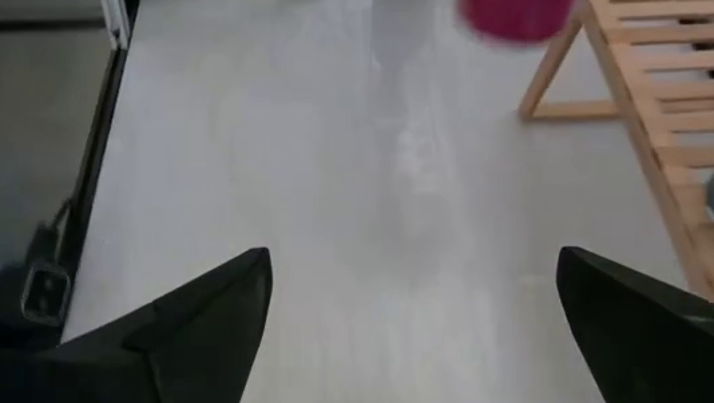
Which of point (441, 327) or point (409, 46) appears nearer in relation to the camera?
point (441, 327)

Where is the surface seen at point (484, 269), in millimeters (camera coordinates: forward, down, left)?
(417, 66, -124)

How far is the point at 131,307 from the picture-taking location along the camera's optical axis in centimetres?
40.8

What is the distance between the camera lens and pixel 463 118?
49.8 centimetres

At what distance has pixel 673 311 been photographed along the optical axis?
0.071 m

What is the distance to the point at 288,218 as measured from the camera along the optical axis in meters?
0.445

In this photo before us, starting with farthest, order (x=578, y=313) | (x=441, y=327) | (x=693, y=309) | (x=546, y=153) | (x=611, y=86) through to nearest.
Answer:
(x=546, y=153)
(x=441, y=327)
(x=611, y=86)
(x=578, y=313)
(x=693, y=309)

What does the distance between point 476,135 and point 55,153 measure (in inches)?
18.21

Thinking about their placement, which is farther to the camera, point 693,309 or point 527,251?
point 527,251

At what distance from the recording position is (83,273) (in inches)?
16.68

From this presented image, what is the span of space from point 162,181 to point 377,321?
0.269 m

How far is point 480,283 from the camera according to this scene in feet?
1.349

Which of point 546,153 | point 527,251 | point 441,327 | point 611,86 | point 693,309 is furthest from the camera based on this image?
point 546,153

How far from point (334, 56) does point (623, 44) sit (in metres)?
0.328

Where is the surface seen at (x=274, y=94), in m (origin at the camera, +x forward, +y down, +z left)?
(0.519, -0.126, 0.096)

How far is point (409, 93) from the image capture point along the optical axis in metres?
0.516

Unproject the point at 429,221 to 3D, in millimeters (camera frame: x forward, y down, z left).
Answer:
(440, 20, -74)

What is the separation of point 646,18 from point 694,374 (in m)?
0.363

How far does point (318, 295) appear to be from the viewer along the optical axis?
409mm

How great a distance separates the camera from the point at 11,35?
56.7 cm

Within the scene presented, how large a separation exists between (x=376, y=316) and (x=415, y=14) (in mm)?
402

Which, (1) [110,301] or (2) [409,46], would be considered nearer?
(1) [110,301]

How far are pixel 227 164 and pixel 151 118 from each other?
114 millimetres
